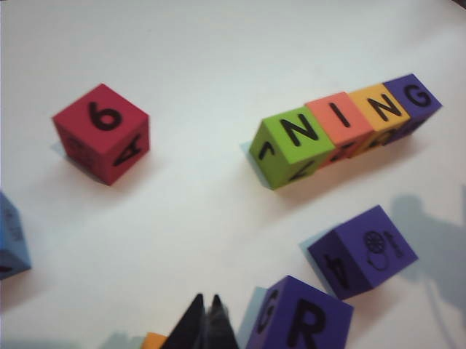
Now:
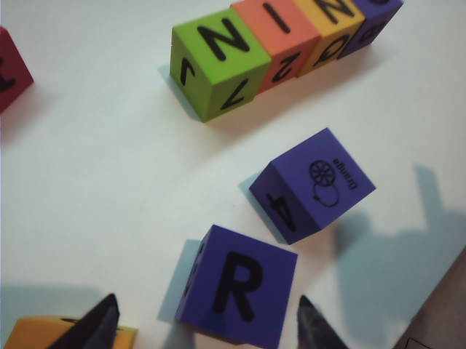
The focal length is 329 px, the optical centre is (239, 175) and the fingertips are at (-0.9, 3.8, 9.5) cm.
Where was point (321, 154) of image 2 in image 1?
[374, 226]
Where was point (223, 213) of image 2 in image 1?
[286, 267]
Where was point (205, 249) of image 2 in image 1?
[281, 294]
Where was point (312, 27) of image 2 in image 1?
[367, 124]
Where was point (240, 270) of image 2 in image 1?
[309, 315]
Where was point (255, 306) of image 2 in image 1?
[319, 346]
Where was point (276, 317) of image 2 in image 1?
out of view
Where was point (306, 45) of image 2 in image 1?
[362, 137]
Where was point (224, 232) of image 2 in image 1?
[297, 282]
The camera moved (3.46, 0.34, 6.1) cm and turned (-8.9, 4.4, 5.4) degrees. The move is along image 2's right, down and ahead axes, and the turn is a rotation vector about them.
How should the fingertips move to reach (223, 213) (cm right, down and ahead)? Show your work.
In image 1: (286, 267)
Lens distortion: small
With the camera's turn undone = (286, 267) rotated by (8.9, -4.4, -5.4) degrees = (265, 210)
Shift in x = 265 - 223 = 42 px
Pixels from centre = 265 - 239 = 26 px
Depth = (focal length * move right - pixels from centre * move ahead) / shift = (329 * 3.46 - 26 * 6.1) / 42 = (1138.34 - 158.6) / 42 = 979.74 / 42 = 23.3 cm
Right of the camera = (x - centre x) * depth / focal length = (223 - 239) * 23.3 / 329 = -1.1 cm
Down from the camera = (y - centre y) * depth / focal length = (213 - 175) * 23.3 / 329 = 2.7 cm
Offset = (right, down, depth) - fingertips = (-1.1, 2.7, 23.3) - (-0.9, 3.8, 9.5) = (-0.2, -1.1, 13.8) cm
Between the fingers? no
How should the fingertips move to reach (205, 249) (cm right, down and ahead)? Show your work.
In image 1: (281, 294)
Lens distortion: small
With the camera's turn undone = (281, 294) rotated by (8.9, -4.4, -5.4) degrees = (262, 235)
Shift in x = 262 - 205 = 57 px
Pixels from centre = 262 - 239 = 23 px
Depth = (focal length * move right - pixels from centre * move ahead) / shift = (329 * 3.46 - 23 * 6.1) / 57 = (1138.34 - 140.3) / 57 = 998.04 / 57 = 17.5 cm
Right of the camera = (x - centre x) * depth / focal length = (205 - 239) * 17.5 / 329 = -1.8 cm
Down from the camera = (y - centre y) * depth / focal length = (249 - 175) * 17.5 / 329 = 3.9 cm
Offset = (right, down, depth) - fingertips = (-1.8, 3.9, 17.5) - (-0.9, 3.8, 9.5) = (-0.9, 0.1, 8.0) cm
Between the fingers? no
